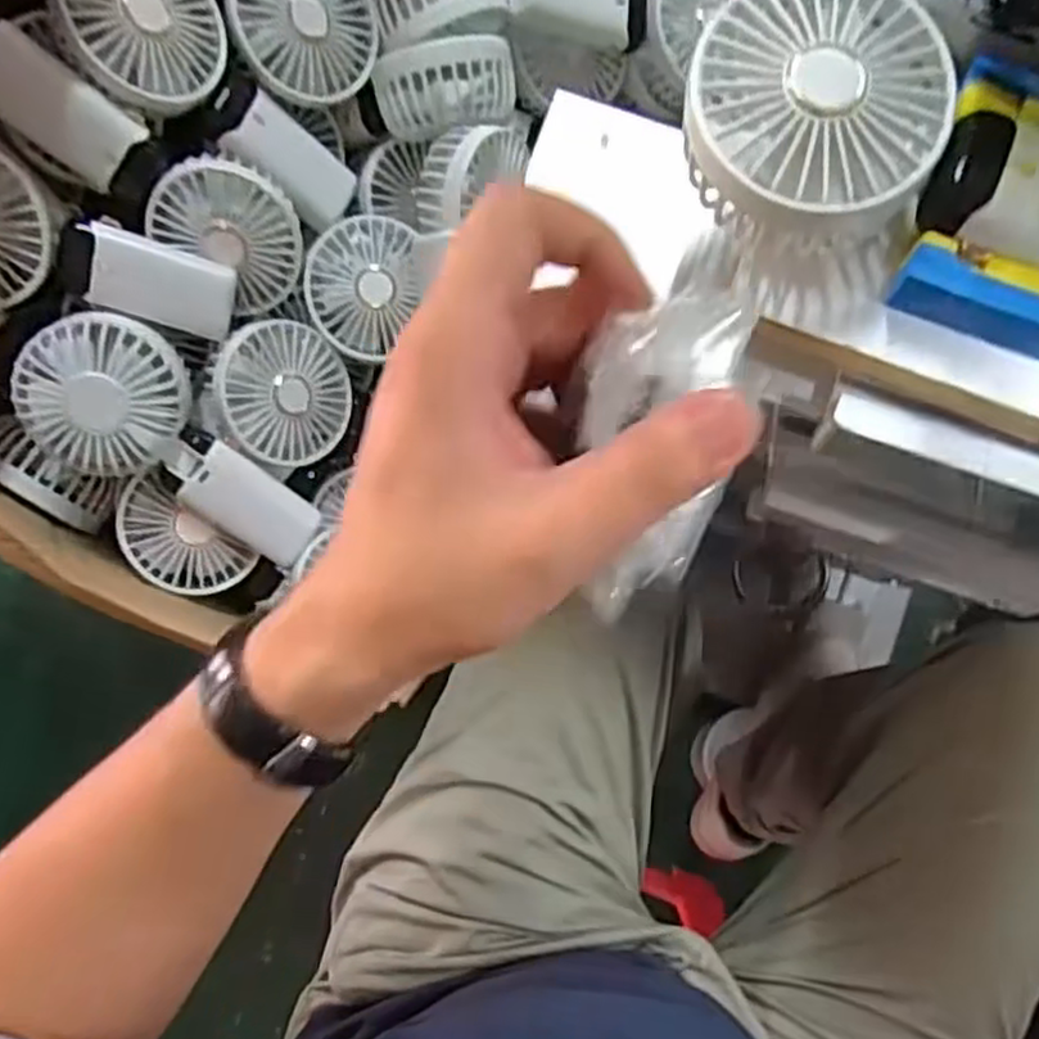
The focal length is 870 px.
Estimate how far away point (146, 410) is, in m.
0.510
